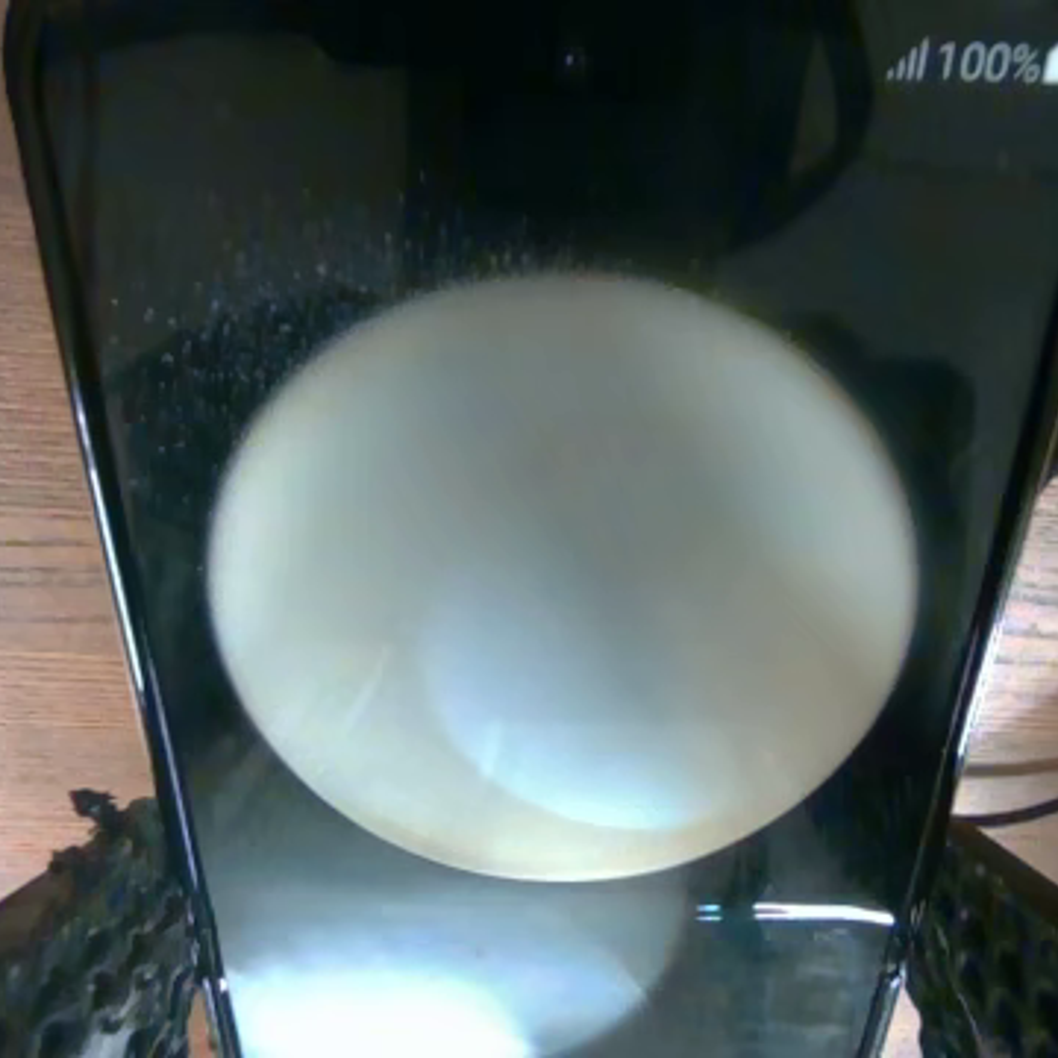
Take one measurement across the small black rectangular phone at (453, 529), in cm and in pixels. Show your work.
True size ≈ 7.4 cm
Opposite edges: (101, 529), (1021, 529)
Apparent size = 1021 − 101 = 920 px
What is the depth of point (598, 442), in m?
0.073
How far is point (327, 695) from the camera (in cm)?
8.2
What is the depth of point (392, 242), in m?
0.068
